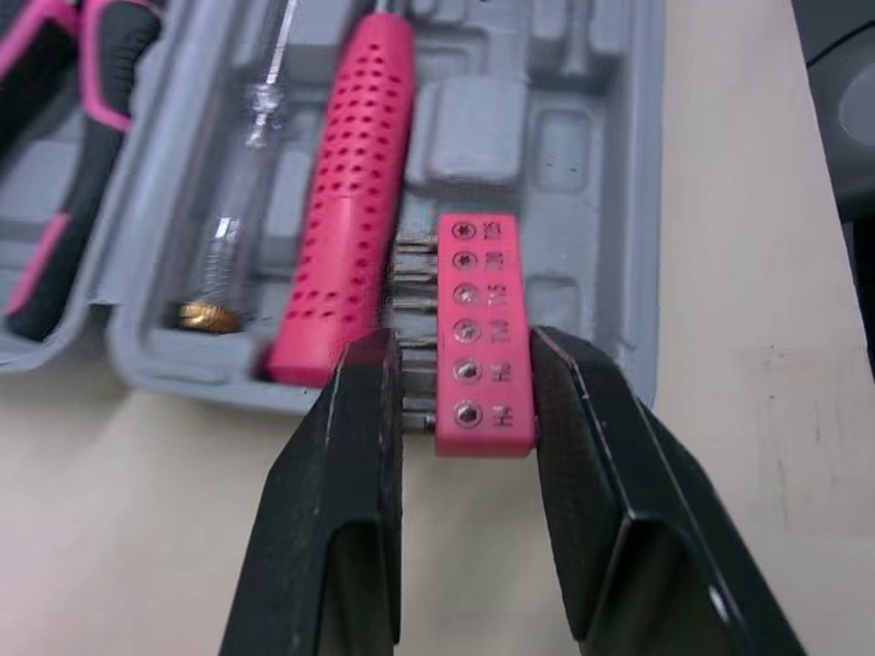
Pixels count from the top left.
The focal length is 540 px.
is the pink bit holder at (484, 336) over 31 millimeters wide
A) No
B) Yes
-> A) No
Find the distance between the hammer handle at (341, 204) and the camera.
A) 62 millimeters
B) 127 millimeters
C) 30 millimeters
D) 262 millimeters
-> B) 127 millimeters
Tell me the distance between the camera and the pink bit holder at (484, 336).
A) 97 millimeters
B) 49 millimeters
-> A) 97 millimeters
